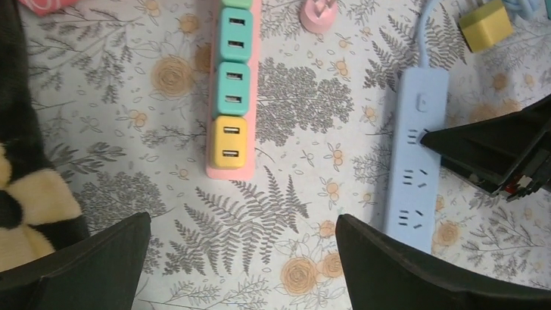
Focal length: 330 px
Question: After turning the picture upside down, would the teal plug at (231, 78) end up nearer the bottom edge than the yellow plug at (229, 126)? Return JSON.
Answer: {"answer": "yes"}

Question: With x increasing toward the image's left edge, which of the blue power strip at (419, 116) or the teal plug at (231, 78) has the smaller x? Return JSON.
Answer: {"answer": "the blue power strip"}

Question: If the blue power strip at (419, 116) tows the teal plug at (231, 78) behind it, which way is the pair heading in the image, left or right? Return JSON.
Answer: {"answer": "right"}

